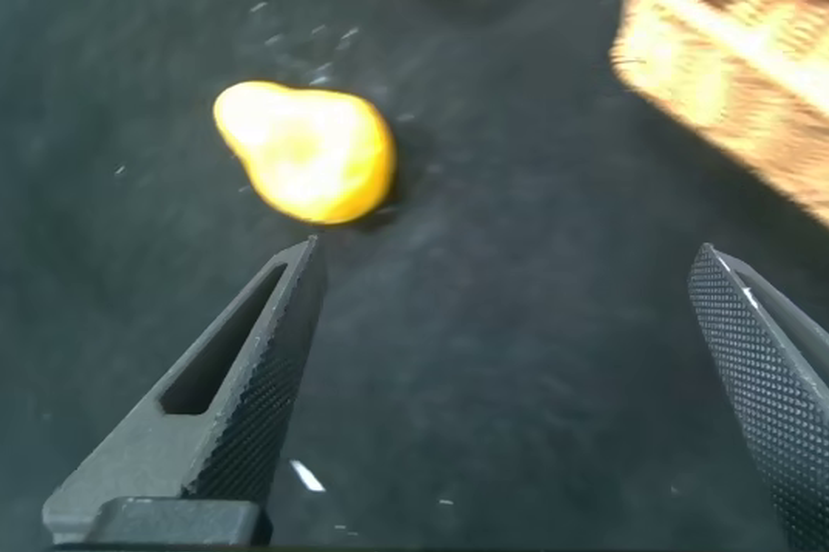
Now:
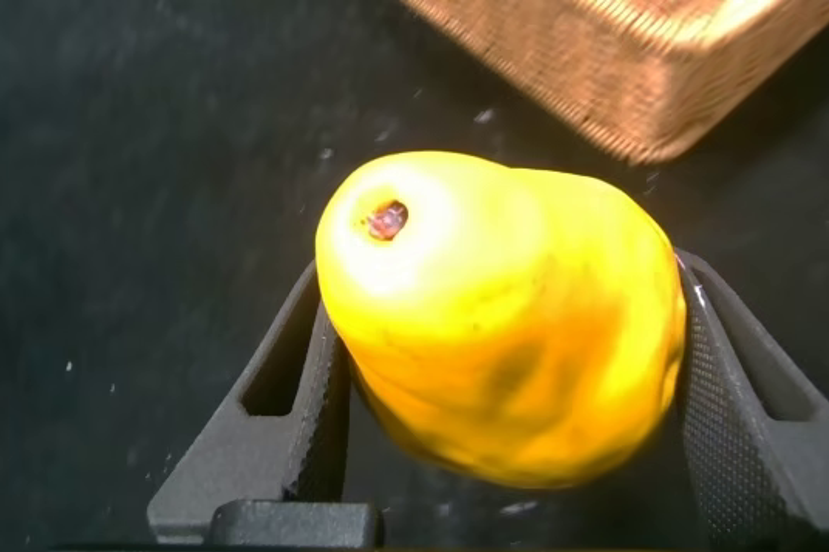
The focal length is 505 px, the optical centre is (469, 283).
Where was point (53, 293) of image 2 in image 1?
[101, 129]
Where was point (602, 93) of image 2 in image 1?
out of view
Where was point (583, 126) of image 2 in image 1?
out of view
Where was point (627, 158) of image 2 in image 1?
out of view
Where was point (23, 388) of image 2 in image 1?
[98, 187]
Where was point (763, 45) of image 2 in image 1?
out of view
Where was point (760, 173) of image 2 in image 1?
out of view
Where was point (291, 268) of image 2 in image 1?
hidden
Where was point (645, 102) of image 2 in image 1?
out of view
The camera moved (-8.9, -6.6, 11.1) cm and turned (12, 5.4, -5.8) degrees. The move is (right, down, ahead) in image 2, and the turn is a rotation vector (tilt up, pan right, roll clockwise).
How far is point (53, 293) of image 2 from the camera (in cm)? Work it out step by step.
In image 1: (101, 129)
Lens distortion: small
Without the rotation = (101, 129) rotated by (-12, -5.4, 5.8) degrees = (57, 193)
Disparity in y = 193 - 293 = -100 px
Pixels from centre = 193 - 283 = -90 px
Depth = (focal length × move down - pixels from centre × move ahead) / disparity = (505 × (-6.6) - (-90) × 11.1) / (-100) = (-3333 - (-999)) / (-100) = -2334 / (-100) = 23.3 cm
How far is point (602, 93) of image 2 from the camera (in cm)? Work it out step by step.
In image 1: out of view, so can't triangulate
Depth by eye ≈ 21.1 cm
